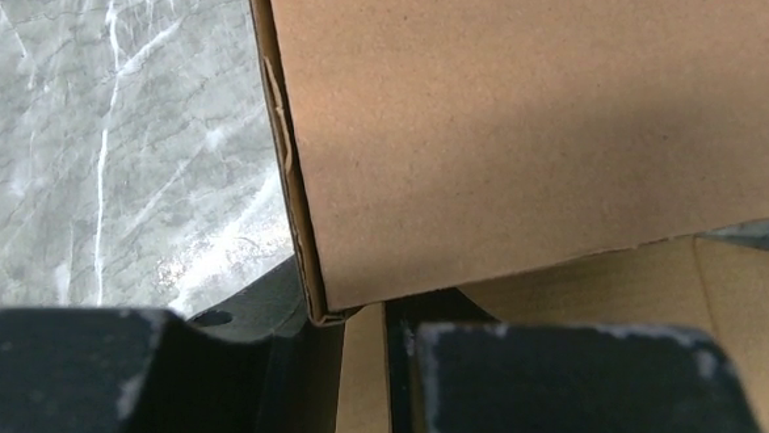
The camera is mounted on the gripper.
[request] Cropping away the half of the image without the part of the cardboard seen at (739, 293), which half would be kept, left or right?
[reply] Right
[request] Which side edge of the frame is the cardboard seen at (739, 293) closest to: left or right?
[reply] Right
